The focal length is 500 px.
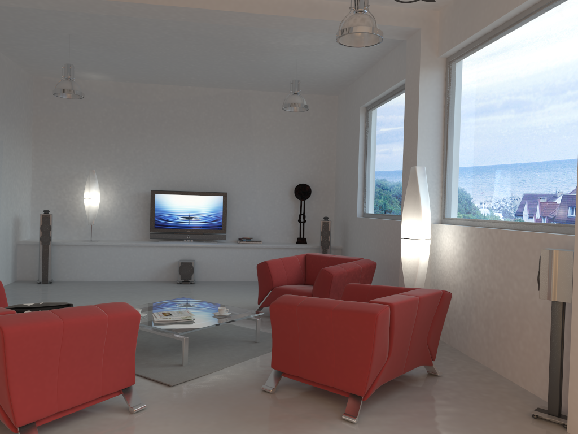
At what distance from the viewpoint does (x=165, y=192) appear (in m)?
8.95

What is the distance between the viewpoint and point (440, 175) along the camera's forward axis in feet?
17.9

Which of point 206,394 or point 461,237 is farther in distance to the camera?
point 461,237

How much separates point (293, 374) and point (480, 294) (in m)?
1.95

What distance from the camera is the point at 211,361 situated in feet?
13.9

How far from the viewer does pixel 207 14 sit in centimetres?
517

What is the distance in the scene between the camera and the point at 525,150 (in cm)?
409

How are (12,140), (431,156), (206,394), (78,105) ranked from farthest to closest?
(78,105), (12,140), (431,156), (206,394)

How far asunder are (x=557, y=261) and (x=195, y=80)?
23.1 feet

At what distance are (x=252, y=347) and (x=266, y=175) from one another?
5.16m

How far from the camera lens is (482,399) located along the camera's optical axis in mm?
3581

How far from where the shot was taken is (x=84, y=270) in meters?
8.43

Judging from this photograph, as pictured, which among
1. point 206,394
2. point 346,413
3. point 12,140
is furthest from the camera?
point 12,140

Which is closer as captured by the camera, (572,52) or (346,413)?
(346,413)

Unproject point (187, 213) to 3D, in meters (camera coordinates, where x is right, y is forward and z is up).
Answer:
(-1.84, 9.03, 0.06)

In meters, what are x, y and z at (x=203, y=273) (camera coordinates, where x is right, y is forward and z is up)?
(-1.49, 8.75, -0.99)

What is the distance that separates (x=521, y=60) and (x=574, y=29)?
604mm

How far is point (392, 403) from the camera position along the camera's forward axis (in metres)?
3.47

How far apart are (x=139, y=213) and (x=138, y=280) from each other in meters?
1.27

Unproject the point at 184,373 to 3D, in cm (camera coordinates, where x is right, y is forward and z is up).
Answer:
(-82, 394, -123)

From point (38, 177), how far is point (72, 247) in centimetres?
152

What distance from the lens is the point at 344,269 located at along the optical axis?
18.3 ft

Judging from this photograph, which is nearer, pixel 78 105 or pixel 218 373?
pixel 218 373
